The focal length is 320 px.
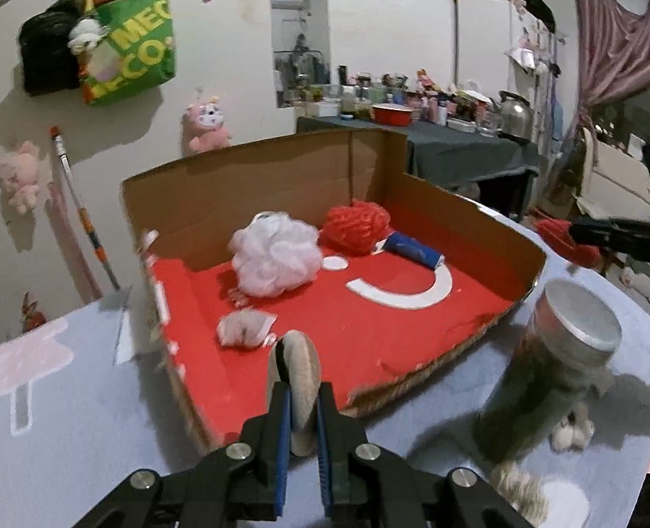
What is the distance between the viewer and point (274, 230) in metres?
0.304

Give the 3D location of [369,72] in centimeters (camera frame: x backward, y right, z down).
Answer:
(-142.2, 24.7, -101.5)

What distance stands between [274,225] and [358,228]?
0.111 metres

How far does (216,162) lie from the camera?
31.5cm

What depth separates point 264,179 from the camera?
0.358 meters

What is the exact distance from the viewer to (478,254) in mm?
359

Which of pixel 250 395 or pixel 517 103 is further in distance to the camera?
pixel 517 103

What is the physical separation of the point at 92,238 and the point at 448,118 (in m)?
1.622

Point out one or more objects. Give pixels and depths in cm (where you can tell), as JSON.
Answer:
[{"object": "red-lined cardboard box", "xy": [403, 336], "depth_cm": 27.1}, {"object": "cluttered dark table", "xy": [455, 146], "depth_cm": 99.5}, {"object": "metal lid", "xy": [584, 312]}, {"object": "lilac-covered table", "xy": [45, 418], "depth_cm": 17.3}, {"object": "blue roll", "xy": [414, 251], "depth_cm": 37.6}, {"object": "white mesh puff", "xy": [274, 254]}]

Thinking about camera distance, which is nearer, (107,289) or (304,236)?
(304,236)

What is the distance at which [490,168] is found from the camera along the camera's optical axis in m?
1.203

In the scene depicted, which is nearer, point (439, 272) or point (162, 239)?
point (162, 239)

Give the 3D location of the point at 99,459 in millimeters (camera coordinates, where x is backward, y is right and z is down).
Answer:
(-156, -170, 141)

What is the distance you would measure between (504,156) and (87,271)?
1895 millimetres

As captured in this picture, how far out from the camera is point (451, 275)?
357mm

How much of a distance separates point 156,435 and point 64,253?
1.217 metres

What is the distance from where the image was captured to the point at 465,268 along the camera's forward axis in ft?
1.197

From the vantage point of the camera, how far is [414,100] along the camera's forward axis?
49.00 inches
